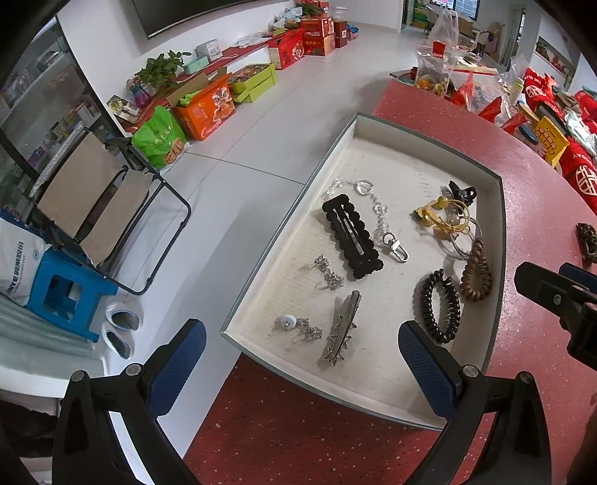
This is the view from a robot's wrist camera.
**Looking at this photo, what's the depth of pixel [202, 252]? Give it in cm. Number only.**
85.9

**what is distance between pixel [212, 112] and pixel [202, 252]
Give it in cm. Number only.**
85.7

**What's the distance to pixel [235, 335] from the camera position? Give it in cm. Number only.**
17.2

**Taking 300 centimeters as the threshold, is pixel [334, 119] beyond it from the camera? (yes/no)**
no

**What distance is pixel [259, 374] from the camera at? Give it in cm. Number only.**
17.4

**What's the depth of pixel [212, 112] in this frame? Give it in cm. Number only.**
108.2

